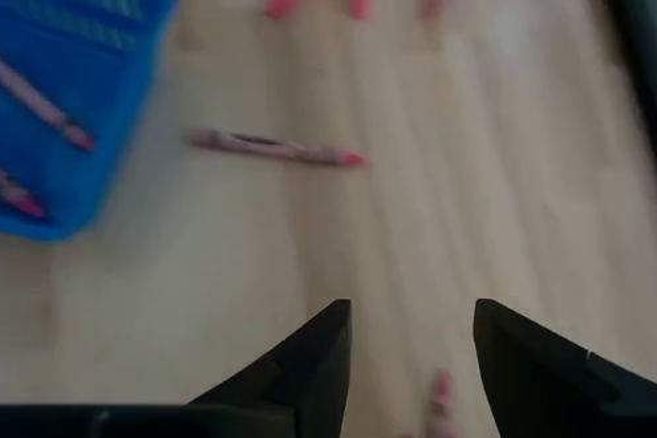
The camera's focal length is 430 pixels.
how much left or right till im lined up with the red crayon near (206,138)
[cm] 9.9 to the left
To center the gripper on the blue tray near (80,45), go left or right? left
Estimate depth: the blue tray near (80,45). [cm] 20.9
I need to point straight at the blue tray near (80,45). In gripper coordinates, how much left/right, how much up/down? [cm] 15.5 to the left and 7.2 up
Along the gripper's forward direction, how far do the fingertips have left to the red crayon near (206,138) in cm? 13.2
